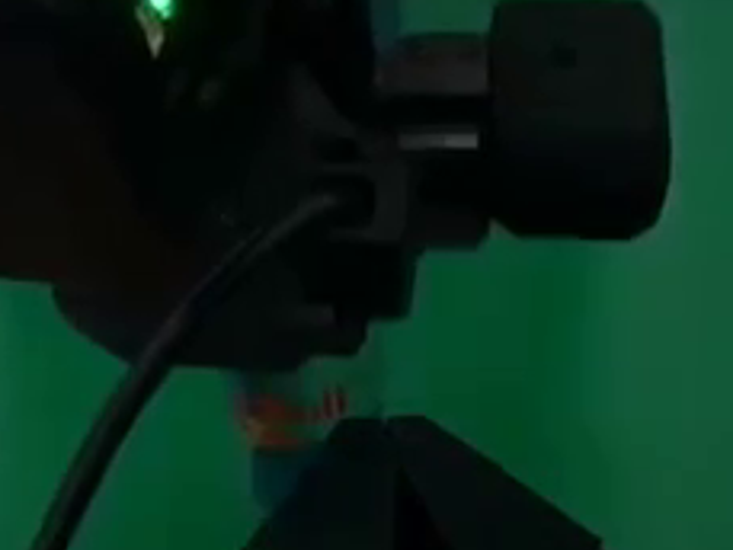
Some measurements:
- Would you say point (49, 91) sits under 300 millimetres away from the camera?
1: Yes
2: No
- 1
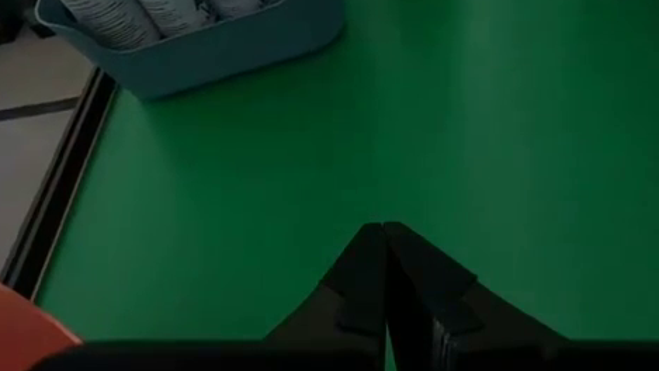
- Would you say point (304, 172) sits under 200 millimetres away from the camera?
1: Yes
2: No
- 2
